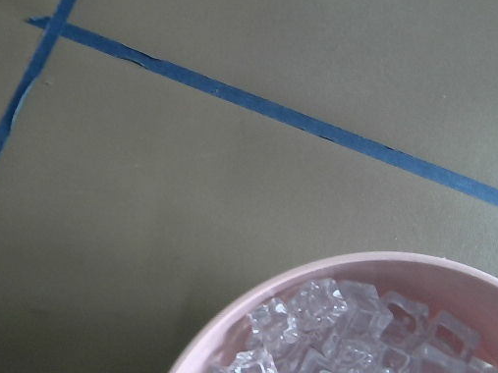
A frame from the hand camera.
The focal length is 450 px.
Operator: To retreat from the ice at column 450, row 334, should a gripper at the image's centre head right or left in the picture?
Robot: left
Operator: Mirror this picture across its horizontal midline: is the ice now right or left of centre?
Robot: right
